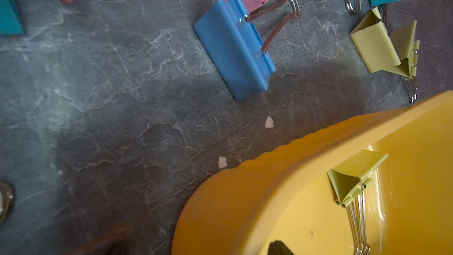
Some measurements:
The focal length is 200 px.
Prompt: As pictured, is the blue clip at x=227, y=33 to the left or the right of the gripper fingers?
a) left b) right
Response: b

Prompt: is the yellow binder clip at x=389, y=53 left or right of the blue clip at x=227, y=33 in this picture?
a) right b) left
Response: a

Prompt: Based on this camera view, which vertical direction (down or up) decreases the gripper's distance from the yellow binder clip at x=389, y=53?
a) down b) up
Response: b

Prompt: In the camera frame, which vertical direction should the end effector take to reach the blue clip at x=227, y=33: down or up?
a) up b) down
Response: a

